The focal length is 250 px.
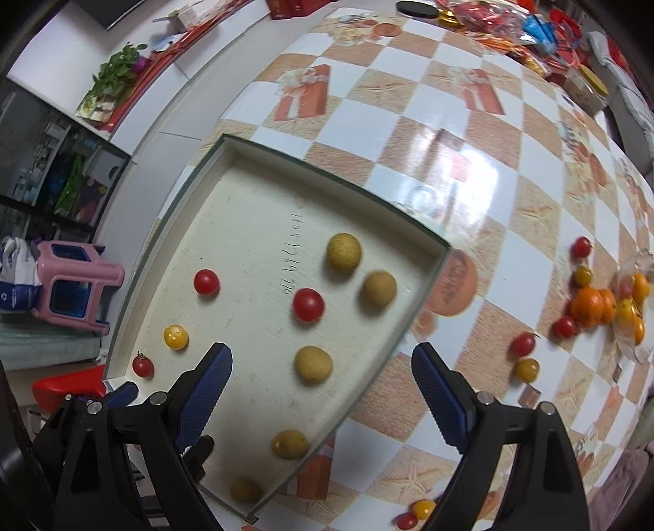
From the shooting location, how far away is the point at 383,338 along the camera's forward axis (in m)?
0.174

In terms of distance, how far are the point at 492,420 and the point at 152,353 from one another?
272 mm

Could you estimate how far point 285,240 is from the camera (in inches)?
7.59

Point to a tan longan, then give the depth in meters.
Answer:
[313, 364], 0.158 meters

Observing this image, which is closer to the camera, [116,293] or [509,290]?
[509,290]

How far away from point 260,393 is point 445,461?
16.9 cm

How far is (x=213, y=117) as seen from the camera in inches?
37.01

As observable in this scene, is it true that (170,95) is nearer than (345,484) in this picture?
No

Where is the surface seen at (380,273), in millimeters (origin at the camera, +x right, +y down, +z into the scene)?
(39, -4, 165)

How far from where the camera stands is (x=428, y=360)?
3.62 inches

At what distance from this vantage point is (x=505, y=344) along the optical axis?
0.157 metres

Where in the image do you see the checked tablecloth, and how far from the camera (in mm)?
[409,106], 196 mm

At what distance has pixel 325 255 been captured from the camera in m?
0.186

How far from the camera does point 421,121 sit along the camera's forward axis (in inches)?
7.56

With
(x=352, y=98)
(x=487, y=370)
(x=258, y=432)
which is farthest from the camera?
(x=352, y=98)

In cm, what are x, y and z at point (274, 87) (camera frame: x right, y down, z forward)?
(-5.2, -21.6, 22.0)

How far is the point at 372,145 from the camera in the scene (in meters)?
0.197

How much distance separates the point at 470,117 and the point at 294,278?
237 millimetres

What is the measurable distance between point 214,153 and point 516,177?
27.8 cm
